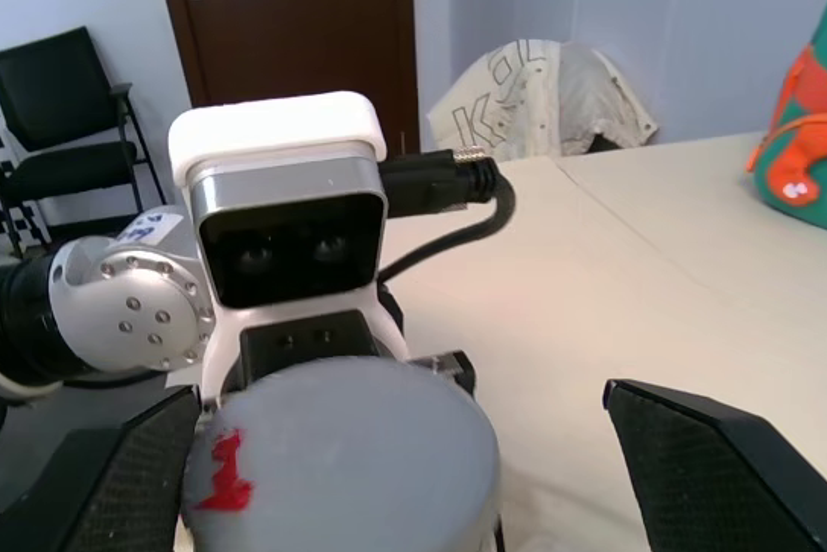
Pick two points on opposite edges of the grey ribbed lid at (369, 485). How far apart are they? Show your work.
Real span ≈ 4.7 cm
Edge pixels: (186, 485), (497, 485)
Span in pixels = 497 - 186 = 311 px
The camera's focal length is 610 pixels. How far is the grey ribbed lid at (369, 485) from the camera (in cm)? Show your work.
Depth = focal length * real span / span in pixels = 610 * 4.7 / 311 = 9.2 cm
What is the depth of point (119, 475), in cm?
7.0
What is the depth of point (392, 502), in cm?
8.6
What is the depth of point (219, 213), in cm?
12.9
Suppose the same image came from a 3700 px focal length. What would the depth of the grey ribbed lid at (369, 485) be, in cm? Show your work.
Depth = focal length * real span / span in pixels = 3700 * 4.7 / 311 = 55.9 cm
